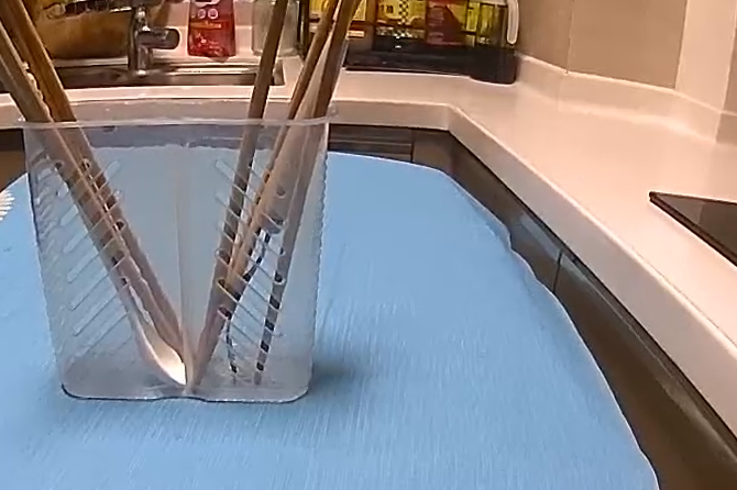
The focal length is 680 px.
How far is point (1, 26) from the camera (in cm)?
27.1
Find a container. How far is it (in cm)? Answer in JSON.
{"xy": [172, 170], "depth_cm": 30.8}
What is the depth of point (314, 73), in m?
0.304
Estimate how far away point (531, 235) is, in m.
0.665
